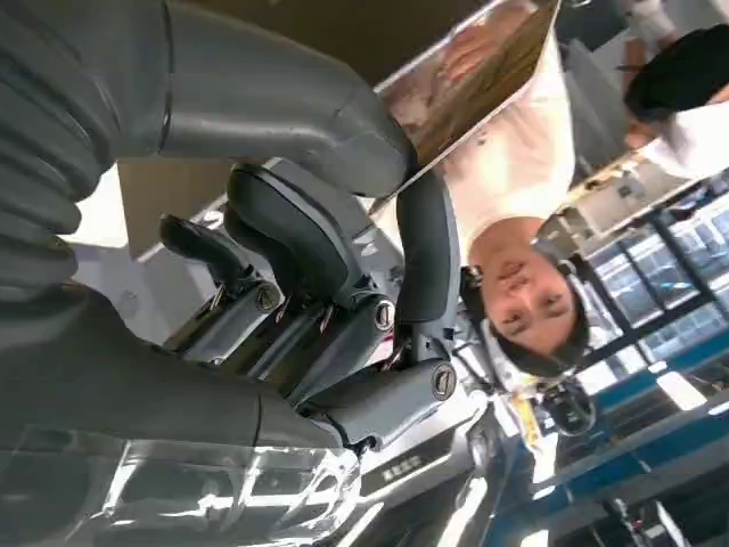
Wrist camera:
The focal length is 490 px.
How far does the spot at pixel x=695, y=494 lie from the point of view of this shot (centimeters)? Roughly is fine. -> 293 centimeters
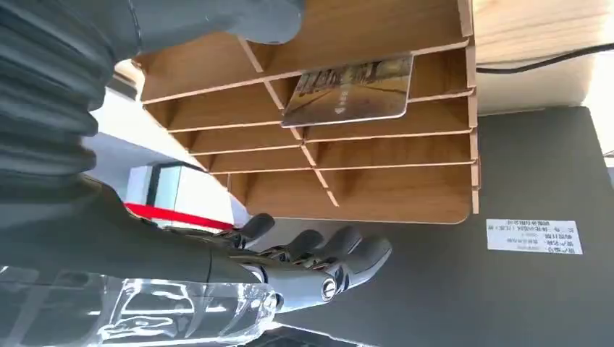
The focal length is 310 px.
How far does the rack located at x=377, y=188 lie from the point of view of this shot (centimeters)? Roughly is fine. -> 25 centimeters
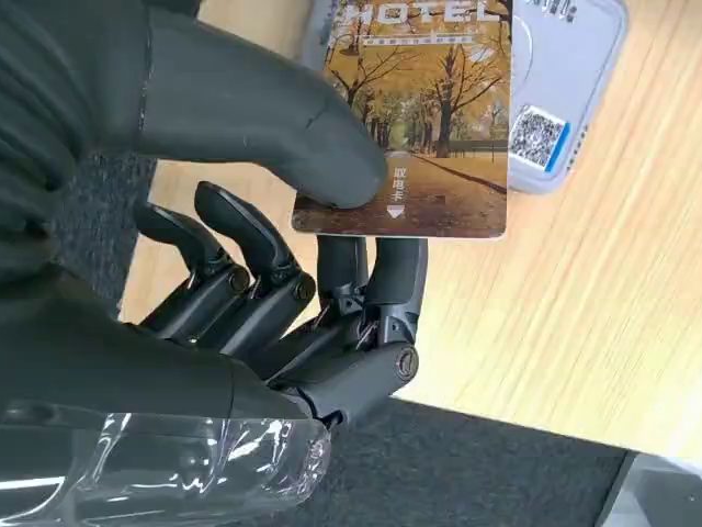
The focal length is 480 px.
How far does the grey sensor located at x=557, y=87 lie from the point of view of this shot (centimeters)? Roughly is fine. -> 20 centimeters
